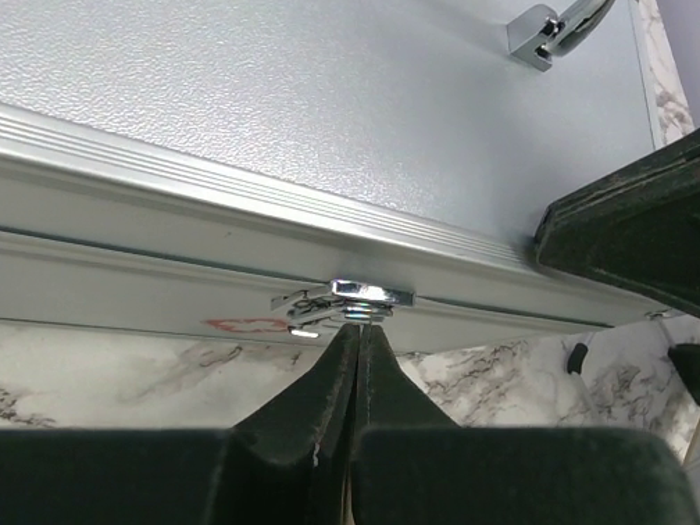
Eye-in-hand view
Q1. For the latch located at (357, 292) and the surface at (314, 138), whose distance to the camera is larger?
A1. The latch located at (357, 292)

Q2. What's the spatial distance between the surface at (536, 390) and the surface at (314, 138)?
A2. Approximately 316mm

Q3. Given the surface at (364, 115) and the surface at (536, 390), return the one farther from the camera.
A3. The surface at (536, 390)

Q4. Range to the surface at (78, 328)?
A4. Approximately 226mm

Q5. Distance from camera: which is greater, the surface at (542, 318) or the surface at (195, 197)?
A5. The surface at (542, 318)

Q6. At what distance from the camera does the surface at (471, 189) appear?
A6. Approximately 143mm

